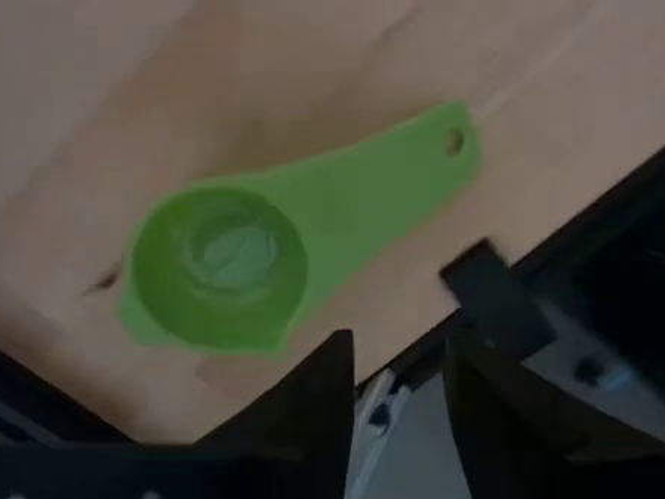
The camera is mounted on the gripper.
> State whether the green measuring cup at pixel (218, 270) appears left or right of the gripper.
left
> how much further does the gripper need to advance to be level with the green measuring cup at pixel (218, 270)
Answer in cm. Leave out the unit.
8.3
